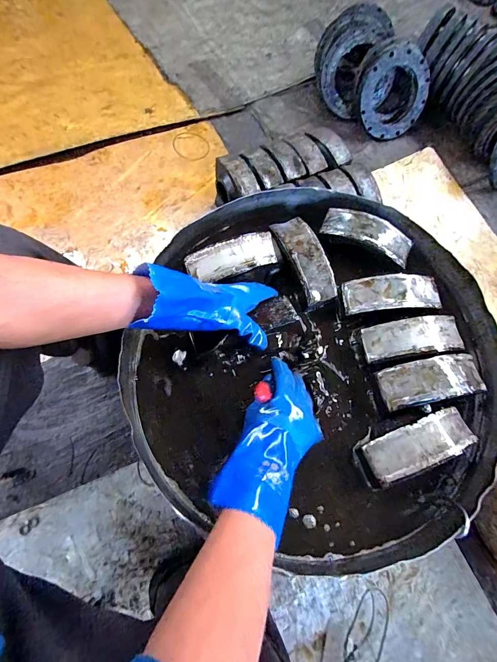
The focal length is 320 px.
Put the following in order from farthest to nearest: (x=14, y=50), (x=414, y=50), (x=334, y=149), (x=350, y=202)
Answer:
1. (x=14, y=50)
2. (x=414, y=50)
3. (x=334, y=149)
4. (x=350, y=202)

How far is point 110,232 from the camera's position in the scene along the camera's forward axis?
3.187 feet

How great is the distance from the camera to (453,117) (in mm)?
1093

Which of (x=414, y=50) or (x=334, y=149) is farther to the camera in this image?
(x=414, y=50)

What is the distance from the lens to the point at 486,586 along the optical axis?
28.37 inches

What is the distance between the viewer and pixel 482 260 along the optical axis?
1026 millimetres

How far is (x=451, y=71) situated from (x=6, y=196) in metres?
1.473

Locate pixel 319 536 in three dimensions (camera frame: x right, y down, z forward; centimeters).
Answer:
(9.7, 28.1, 43.9)

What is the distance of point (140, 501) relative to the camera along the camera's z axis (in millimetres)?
720

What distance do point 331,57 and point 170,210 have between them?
73.1 cm

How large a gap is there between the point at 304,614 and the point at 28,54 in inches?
75.35

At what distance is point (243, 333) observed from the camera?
18.43 inches

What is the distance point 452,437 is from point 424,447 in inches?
1.86

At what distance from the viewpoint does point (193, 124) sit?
112.2cm

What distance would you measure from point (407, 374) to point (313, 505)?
23.4 centimetres

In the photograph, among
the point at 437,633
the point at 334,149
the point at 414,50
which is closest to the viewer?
the point at 437,633

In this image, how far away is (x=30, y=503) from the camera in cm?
70.2

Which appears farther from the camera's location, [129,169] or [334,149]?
[129,169]

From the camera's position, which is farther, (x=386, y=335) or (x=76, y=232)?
(x=76, y=232)

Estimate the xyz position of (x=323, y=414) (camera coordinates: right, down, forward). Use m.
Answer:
(0.118, 0.131, 0.504)

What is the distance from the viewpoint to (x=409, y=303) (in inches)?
20.00

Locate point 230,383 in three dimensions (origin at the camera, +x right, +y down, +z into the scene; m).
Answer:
(-0.028, 0.083, 0.506)

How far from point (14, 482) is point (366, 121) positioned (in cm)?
146.7
